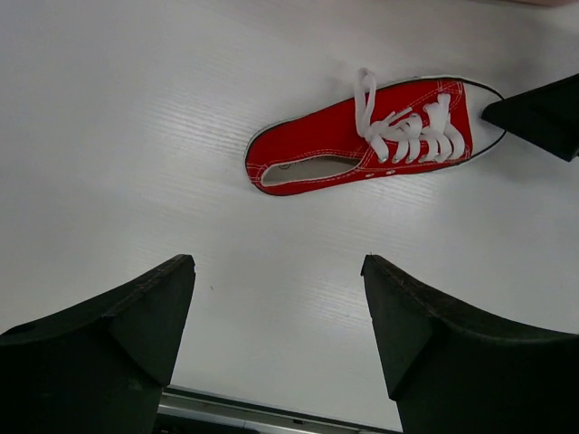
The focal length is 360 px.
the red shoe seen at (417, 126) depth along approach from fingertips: 6.6in
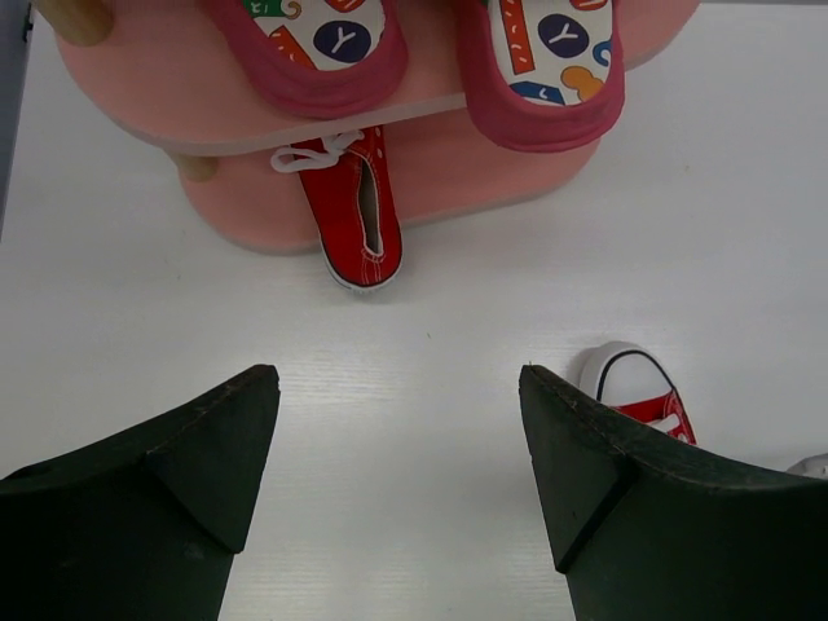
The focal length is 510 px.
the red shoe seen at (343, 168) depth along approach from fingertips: 10.3in
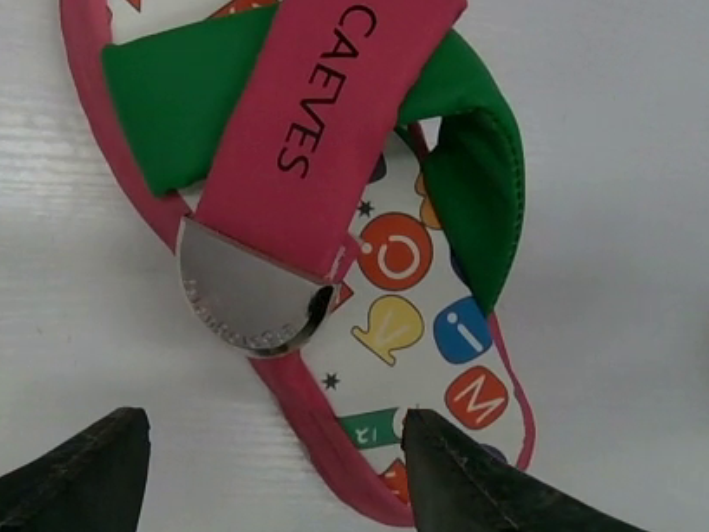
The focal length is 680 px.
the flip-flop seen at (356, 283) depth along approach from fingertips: 3.2in
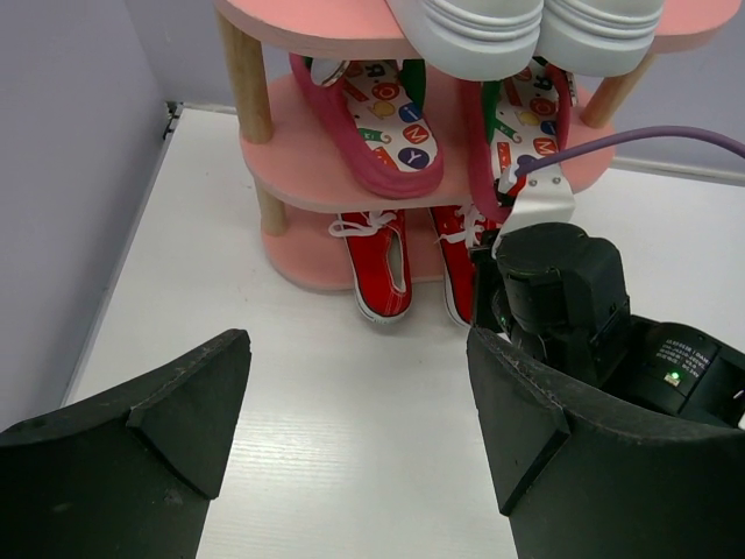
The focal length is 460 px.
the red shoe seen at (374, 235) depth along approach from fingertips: 12.0in
